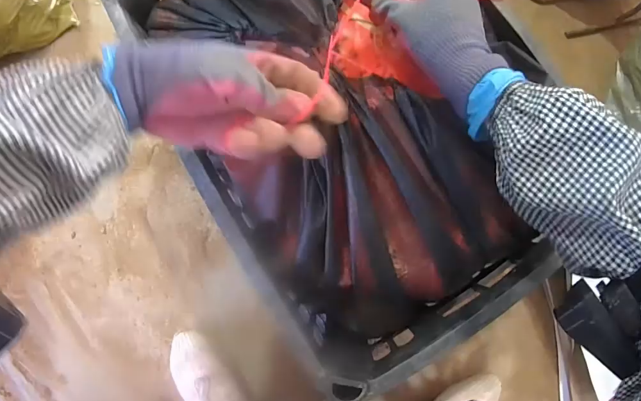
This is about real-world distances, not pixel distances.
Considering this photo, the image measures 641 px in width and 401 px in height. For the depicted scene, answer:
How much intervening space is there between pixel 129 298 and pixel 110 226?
0.413 feet

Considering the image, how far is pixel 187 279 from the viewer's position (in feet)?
1.940

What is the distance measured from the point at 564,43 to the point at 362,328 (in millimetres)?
676

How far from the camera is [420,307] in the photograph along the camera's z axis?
0.337 metres

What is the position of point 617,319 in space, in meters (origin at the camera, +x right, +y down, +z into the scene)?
(0.179, 0.070, 0.179)

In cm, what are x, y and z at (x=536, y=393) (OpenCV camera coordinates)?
(38.4, 33.1, 55.4)

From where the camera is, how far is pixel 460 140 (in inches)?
12.07

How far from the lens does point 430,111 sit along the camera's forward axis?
304 millimetres

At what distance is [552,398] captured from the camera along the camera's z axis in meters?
0.554

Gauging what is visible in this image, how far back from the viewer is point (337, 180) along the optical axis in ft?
1.001

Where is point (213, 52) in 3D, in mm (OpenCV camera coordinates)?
(-65, -92, 228)

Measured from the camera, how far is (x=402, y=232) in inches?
12.59

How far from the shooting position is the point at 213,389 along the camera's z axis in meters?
0.510

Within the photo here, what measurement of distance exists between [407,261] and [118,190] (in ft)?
1.645

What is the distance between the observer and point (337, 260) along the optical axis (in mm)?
316
